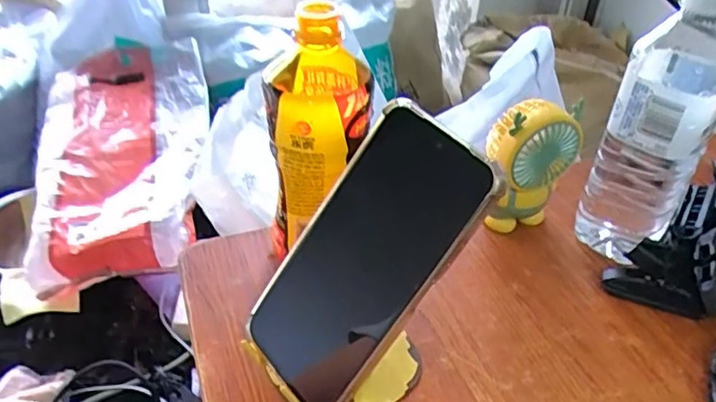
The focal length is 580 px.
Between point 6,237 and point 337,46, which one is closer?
point 337,46

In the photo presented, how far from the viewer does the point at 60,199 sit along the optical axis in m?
0.791

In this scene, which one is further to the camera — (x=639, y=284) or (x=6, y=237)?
(x=6, y=237)

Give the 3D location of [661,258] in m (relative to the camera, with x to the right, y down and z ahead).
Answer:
(0.217, 0.041, 0.415)

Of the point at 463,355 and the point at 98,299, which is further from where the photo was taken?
the point at 98,299

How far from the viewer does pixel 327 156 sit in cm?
37.0

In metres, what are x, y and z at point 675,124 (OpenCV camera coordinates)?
(0.209, -0.051, 0.383)

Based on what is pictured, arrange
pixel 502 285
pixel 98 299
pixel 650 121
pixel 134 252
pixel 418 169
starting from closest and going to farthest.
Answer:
pixel 418 169 → pixel 650 121 → pixel 502 285 → pixel 134 252 → pixel 98 299

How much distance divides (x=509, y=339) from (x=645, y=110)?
0.590ft

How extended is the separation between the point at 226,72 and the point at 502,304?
0.764 m

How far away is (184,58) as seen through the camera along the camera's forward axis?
97.7cm

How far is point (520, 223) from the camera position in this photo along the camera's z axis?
0.496 m

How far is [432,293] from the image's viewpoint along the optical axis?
0.419 meters

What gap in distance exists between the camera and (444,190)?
38.2cm

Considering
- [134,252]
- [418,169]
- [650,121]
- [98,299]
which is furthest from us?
[98,299]

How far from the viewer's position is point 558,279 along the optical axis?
0.446m

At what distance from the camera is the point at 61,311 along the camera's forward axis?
0.782m

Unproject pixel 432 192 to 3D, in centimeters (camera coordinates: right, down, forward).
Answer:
(4.9, -0.5, 37.9)

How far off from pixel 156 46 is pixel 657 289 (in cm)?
88.0

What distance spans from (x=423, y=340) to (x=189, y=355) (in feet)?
1.513

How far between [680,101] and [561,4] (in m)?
1.150

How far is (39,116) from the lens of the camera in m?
1.100

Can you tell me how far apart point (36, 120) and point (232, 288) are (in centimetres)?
87.5
